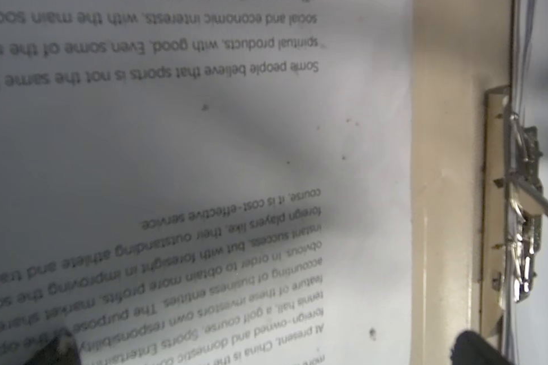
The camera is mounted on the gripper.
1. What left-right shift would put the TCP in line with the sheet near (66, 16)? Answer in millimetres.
The left/right gap between the gripper fingers and the sheet near (66, 16) measures 43 millimeters to the left.
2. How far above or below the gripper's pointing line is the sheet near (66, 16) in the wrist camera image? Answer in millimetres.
Aligning the fingers with the sheet near (66, 16), as seen in the wrist camera, takes a vertical move of 72 millimeters up.
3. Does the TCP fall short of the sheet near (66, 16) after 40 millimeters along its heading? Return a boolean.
False
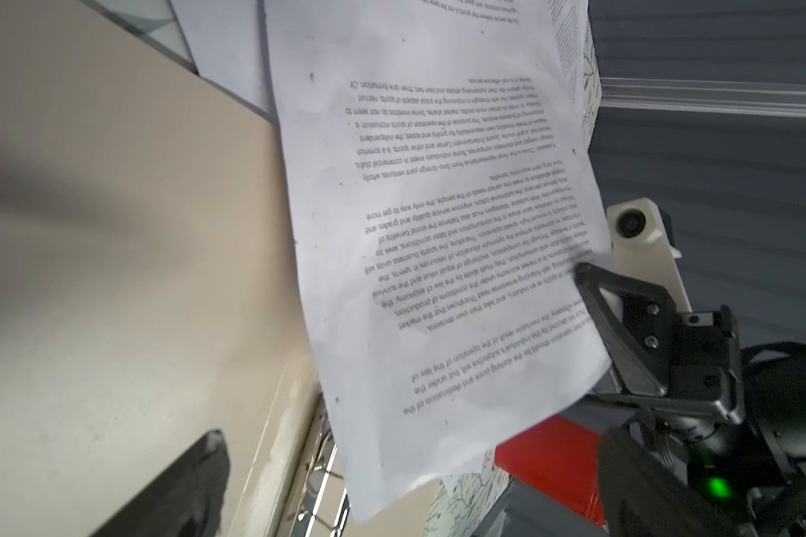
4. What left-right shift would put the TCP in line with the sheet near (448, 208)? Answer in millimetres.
The left/right gap between the gripper fingers and the sheet near (448, 208) measures 22 millimeters to the right.
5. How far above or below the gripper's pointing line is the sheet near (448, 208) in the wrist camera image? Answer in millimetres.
Aligning the fingers with the sheet near (448, 208), as seen in the wrist camera, takes a vertical move of 3 millimeters up.
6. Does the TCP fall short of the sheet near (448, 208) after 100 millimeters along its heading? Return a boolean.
True
